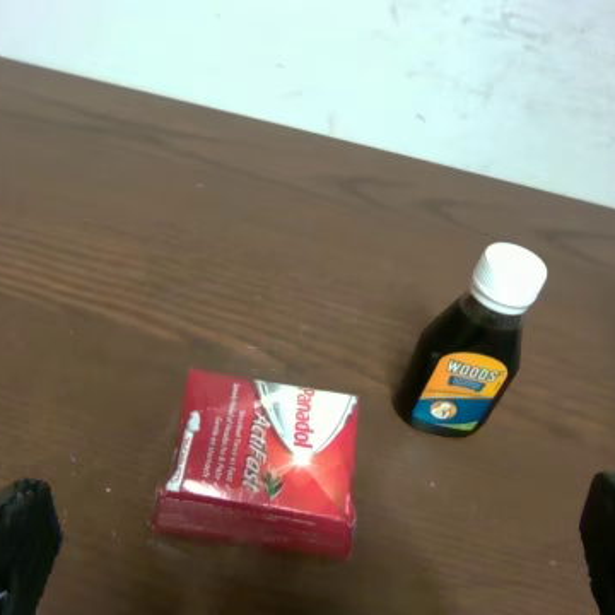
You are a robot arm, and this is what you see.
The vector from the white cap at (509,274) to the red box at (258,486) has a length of 5.7 inches.
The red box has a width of 3.0 inches.
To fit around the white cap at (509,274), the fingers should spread 1.1 inches.
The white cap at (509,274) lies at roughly 9.8 inches from the camera.
